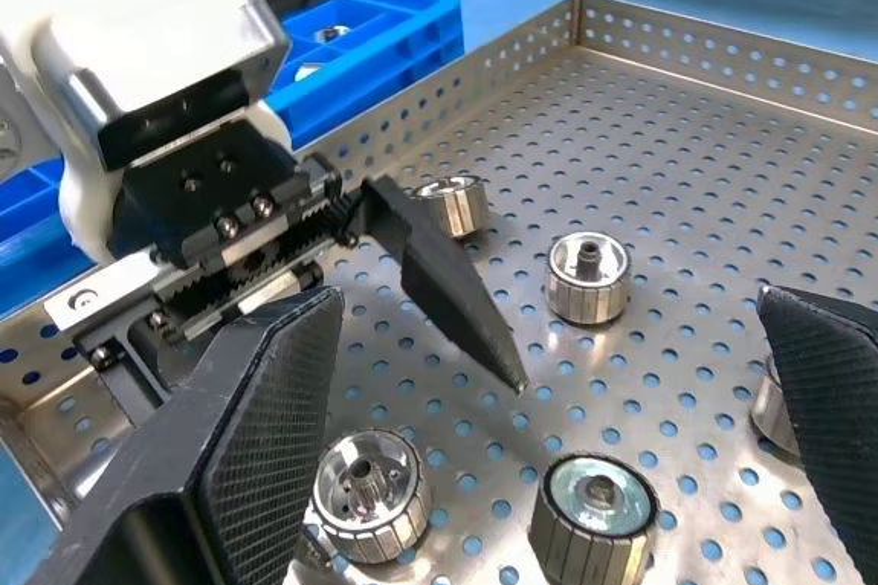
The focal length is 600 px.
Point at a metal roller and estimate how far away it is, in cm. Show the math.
Position in the image: (591, 530)
Edge pixels: (533, 512), (652, 539)
Span in the image = sqrt((652 - 533)^2 + (539 - 512)^2) = 122 px
True span: about 3.4 cm
Distance from the camera = focal length * true span / span in the image = 600 * 3.4 / 122 = 16.7 cm
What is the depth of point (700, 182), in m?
0.314
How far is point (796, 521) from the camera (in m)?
0.191
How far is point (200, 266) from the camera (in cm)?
14.9
